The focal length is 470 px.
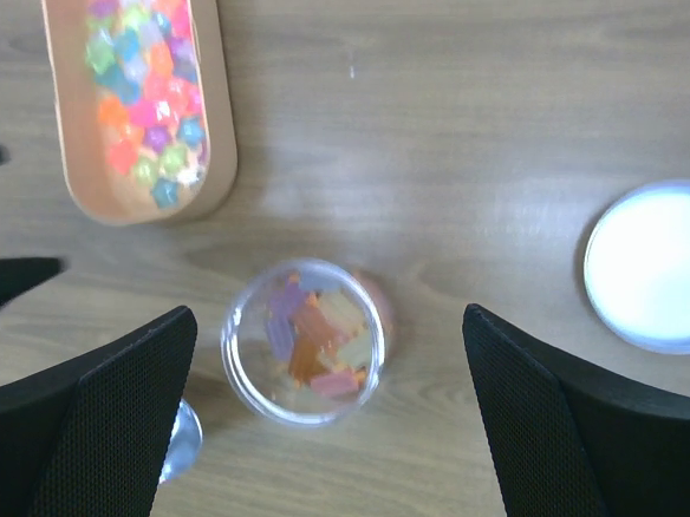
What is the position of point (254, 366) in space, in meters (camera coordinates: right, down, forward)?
(-0.059, 0.070, 0.303)

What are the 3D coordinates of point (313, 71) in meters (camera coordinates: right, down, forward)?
(-0.020, -0.117, 0.289)

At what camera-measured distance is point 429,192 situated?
10.77 inches

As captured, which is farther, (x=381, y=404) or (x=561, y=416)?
(x=381, y=404)

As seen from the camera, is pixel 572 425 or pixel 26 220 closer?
pixel 572 425

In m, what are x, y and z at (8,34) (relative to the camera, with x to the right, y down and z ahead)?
(-0.255, -0.170, 0.346)

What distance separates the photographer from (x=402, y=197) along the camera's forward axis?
10.92 inches

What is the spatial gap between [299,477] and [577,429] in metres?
0.256

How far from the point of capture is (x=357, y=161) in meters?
0.284

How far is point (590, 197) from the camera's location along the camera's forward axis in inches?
9.93

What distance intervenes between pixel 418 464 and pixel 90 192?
0.272 metres

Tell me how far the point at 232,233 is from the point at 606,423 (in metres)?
0.265

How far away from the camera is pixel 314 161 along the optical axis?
11.42 inches

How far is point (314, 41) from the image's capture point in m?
0.288

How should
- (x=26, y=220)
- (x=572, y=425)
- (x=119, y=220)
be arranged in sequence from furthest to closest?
(x=26, y=220), (x=119, y=220), (x=572, y=425)

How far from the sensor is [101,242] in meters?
0.330

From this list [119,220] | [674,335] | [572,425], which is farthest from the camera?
[119,220]

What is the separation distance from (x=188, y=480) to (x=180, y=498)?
1.5 cm

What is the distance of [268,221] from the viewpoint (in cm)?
29.8

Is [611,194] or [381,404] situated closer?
[611,194]

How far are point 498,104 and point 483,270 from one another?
9.6 centimetres

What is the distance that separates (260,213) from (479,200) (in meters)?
0.136

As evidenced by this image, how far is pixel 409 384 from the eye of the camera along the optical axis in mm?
279
